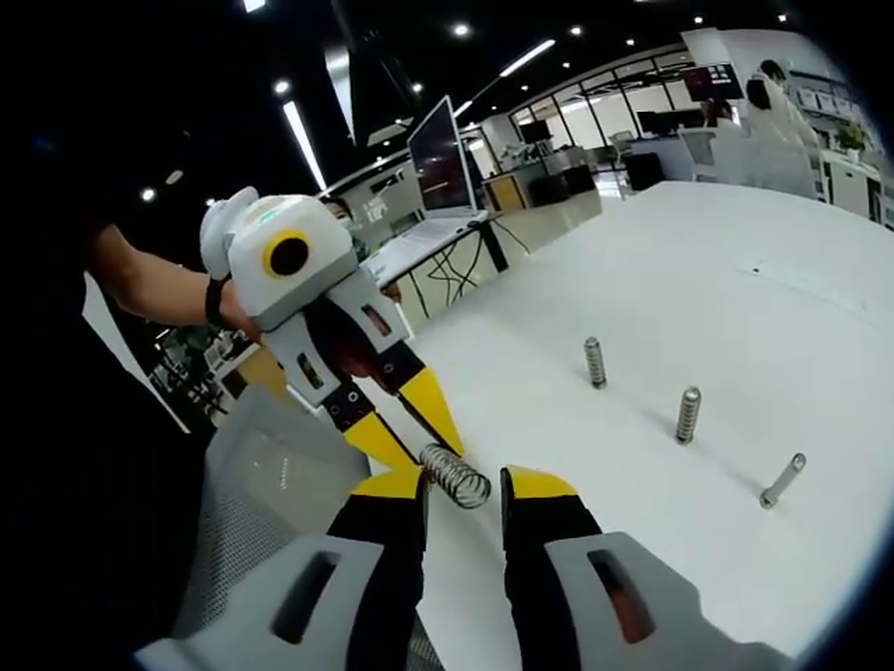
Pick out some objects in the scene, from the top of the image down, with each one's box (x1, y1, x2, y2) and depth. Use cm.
computer monitor: [408, 96, 475, 217], 52.6 cm
computer monitor: [520, 120, 552, 144], 396.9 cm
gray mesh chair: [609, 131, 634, 157], 372.6 cm
metal bolt: [584, 337, 606, 389], 25.5 cm
metal bolt: [676, 387, 701, 445], 15.9 cm

